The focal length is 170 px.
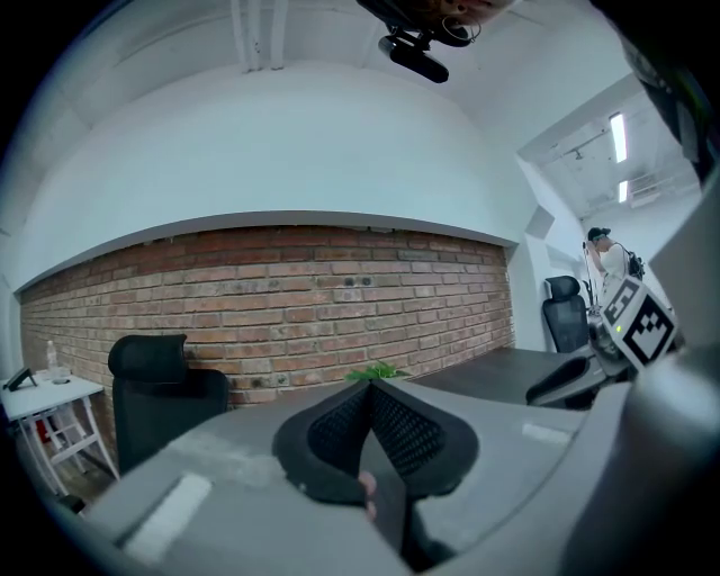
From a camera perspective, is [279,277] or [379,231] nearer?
[279,277]

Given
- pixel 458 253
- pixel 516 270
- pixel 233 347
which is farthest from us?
pixel 516 270

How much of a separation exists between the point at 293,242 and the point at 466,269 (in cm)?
88.0

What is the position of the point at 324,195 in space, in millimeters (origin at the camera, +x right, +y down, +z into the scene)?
(-134, -326, 525)

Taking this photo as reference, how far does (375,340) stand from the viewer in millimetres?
661

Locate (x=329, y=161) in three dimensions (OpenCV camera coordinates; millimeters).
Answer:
(-131, -487, 540)

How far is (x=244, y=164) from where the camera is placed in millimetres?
452

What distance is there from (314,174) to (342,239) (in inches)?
10.47

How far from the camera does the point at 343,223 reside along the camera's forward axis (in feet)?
2.04

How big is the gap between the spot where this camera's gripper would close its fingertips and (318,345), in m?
0.54

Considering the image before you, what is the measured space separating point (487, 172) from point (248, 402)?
5.846 feet

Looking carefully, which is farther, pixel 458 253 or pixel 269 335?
pixel 458 253

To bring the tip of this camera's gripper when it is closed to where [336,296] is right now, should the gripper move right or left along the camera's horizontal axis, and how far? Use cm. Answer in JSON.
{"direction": "left", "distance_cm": 11.1}

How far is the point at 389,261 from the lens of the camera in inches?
28.45

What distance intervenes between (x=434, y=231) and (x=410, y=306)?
371 mm

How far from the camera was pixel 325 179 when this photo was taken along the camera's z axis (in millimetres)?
531

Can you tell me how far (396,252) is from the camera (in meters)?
0.74

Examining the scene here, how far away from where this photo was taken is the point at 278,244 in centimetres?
59.7

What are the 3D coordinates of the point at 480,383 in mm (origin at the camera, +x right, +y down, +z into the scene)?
(451, 357, 532)

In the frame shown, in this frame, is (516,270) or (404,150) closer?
(404,150)

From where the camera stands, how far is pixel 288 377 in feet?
1.80

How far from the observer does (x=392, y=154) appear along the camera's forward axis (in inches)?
24.59

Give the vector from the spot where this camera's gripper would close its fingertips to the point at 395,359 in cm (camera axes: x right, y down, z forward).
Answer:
(12.4, 23.4, 56.6)

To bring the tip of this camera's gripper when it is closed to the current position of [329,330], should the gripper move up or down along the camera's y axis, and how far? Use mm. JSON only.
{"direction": "down", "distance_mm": 94}

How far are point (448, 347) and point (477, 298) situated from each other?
0.34 metres

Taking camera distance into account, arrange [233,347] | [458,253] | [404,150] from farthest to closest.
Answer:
[458,253] → [404,150] → [233,347]

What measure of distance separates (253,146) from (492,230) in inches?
46.63
